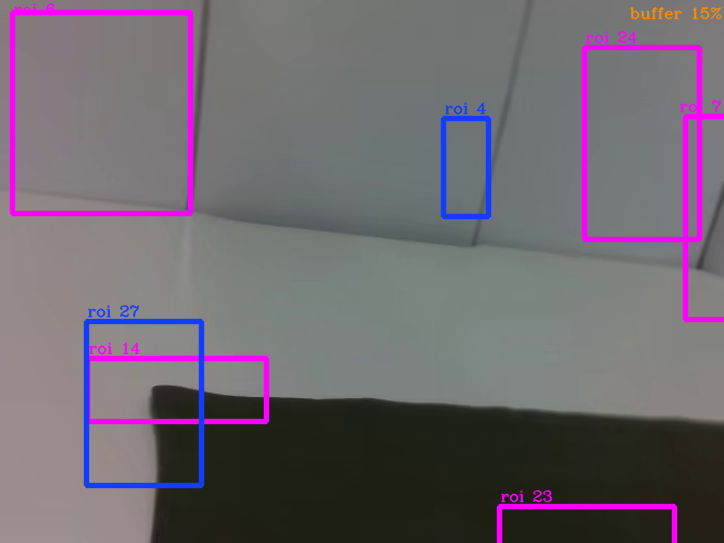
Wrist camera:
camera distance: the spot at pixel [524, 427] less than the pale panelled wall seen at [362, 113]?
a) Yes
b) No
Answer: a) Yes
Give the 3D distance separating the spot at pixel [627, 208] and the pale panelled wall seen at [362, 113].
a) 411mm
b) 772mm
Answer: a) 411mm
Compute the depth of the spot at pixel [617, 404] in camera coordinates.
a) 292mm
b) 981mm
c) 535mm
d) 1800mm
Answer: c) 535mm
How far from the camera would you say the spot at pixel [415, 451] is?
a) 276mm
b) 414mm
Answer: b) 414mm
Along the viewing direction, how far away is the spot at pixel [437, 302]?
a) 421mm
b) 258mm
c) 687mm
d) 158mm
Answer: c) 687mm
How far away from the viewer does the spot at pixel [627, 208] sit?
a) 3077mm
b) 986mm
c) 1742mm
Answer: b) 986mm
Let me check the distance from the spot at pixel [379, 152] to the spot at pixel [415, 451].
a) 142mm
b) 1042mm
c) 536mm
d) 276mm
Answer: c) 536mm
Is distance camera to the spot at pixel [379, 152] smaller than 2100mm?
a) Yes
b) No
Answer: a) Yes
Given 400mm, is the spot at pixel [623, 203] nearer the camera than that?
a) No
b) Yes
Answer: a) No
